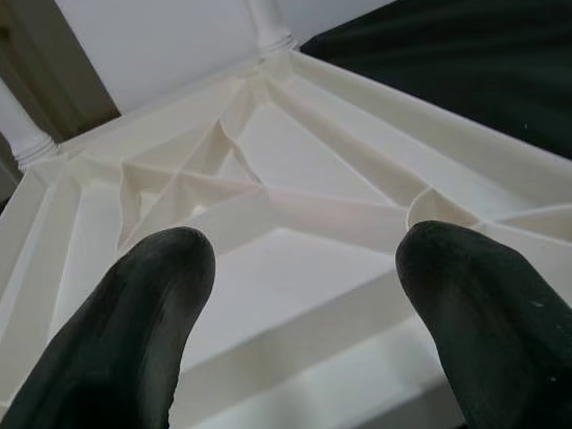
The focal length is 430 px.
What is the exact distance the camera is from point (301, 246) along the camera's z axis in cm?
24.7

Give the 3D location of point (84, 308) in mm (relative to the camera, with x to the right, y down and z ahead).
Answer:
(-31, 15, 65)

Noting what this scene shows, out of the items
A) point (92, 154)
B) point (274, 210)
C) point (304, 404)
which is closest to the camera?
point (304, 404)

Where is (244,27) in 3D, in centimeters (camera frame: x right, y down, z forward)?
(-5.3, -23.4, 53.6)

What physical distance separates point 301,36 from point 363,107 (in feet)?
0.859

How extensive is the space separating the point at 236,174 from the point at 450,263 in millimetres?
286

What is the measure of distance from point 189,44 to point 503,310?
0.538 m

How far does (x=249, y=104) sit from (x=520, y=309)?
0.452 meters

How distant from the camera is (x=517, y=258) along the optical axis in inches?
2.90

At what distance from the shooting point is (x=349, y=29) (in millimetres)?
588

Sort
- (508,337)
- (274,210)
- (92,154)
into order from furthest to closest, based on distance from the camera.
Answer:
1. (92,154)
2. (274,210)
3. (508,337)

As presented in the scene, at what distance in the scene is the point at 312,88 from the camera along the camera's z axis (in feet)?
1.559

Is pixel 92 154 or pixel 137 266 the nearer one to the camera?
pixel 137 266

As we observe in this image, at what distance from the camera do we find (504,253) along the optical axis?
0.245ft

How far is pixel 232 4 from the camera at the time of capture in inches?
20.51

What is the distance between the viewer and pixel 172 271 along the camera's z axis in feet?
0.261

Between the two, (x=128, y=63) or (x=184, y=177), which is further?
(x=128, y=63)

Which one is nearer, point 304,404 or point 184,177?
point 304,404

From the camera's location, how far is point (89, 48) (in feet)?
1.669

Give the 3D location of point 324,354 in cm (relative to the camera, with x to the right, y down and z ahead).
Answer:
(1.6, 5.9, 18.2)

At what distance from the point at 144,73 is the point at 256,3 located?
0.535 feet

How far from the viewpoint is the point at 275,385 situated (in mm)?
178
